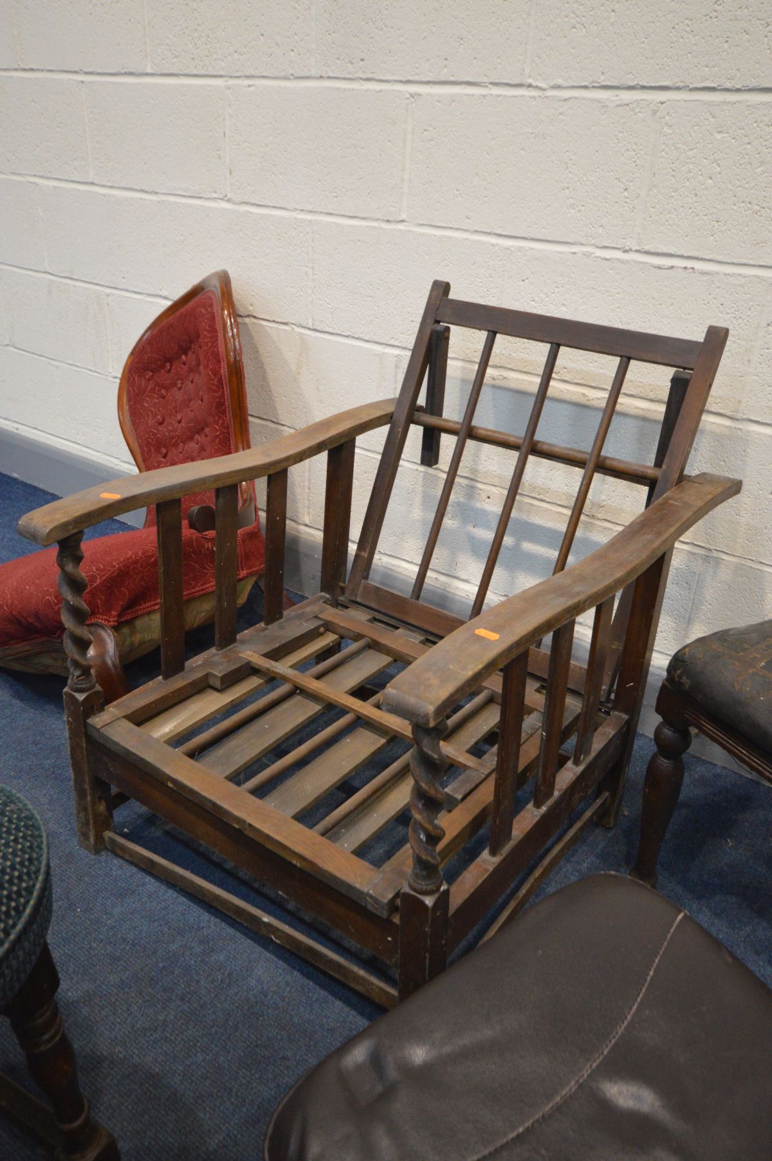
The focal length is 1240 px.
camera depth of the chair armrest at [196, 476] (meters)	2.05
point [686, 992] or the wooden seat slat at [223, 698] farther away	wooden seat slat at [223, 698]
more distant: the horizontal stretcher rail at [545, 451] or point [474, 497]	point [474, 497]
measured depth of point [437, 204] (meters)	2.41
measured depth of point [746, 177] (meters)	2.08
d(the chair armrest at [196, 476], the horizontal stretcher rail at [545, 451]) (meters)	0.61
